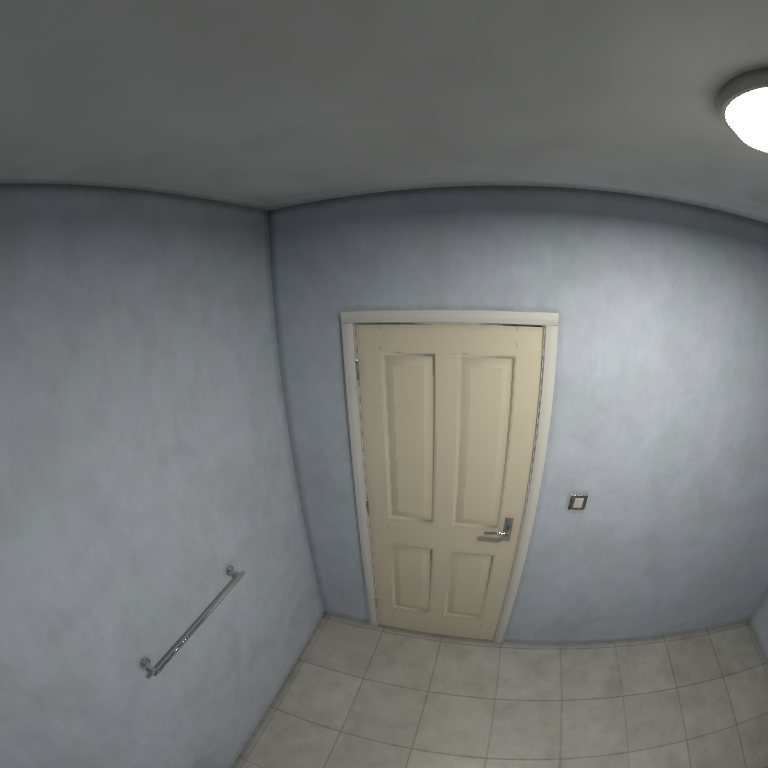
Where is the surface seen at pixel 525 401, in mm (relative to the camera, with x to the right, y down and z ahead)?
(587, 73, 1430)

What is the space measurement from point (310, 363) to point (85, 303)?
3.448ft

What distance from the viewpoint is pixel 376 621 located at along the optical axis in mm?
2094

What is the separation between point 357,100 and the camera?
1.803ft

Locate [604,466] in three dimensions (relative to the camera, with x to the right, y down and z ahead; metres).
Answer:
(0.990, 0.370, 1.397)

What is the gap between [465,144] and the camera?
79.9 centimetres

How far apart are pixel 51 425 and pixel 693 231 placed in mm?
2244

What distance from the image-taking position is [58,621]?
546 mm

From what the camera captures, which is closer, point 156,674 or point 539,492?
point 156,674

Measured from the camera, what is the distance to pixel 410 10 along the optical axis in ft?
0.926

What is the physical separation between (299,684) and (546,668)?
1516 millimetres

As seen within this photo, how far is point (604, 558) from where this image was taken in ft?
4.975

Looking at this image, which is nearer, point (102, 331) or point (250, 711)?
point (102, 331)

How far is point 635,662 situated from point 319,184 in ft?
10.218

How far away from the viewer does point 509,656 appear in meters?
1.750

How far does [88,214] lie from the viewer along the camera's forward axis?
67.7 cm

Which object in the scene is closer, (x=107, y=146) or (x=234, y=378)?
(x=107, y=146)

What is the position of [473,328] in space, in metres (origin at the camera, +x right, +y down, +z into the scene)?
(0.357, -0.221, 1.409)

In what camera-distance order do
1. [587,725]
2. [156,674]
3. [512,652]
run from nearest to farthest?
[156,674], [587,725], [512,652]

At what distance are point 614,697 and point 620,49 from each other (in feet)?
8.917

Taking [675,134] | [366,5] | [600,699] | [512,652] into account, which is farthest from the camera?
[512,652]

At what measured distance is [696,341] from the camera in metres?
1.125

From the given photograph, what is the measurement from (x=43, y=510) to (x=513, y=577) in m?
2.037
